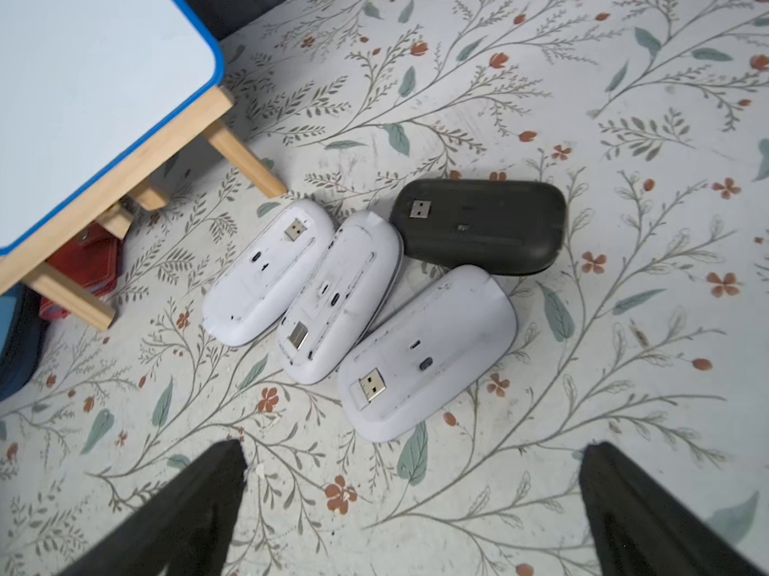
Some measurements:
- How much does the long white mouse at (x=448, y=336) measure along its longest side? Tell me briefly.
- The longest measurement of the long white mouse at (x=448, y=336) is around 110 mm.
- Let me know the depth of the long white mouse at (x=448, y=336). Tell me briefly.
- The long white mouse at (x=448, y=336) has a depth from the camera of 204 mm.
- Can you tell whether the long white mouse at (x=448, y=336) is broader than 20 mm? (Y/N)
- Y.
